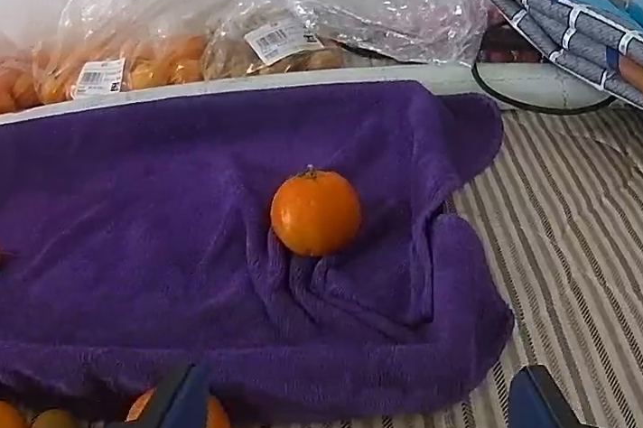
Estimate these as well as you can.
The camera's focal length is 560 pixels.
Operator: where is the mandarin relative to the camera? answer as x, y, z in mm, using x right, y down, z forward.
Robot: (-18, -8, 252)
